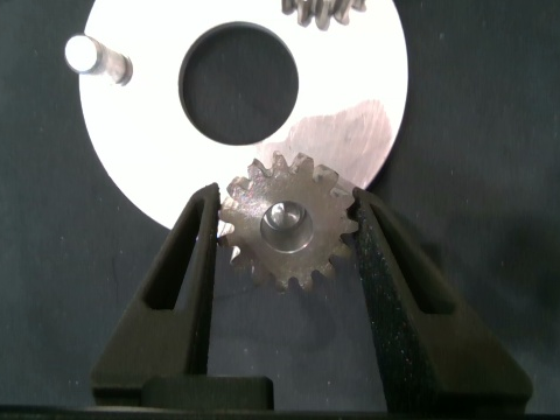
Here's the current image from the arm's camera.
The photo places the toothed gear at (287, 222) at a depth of 4.6 inches.
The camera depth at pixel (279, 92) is 6.4 inches.
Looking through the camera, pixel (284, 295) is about 7.0 inches away.
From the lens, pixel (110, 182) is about 6.7 inches away.
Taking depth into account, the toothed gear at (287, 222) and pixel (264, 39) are 3.4 inches apart.
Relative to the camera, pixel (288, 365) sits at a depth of 7.2 inches.
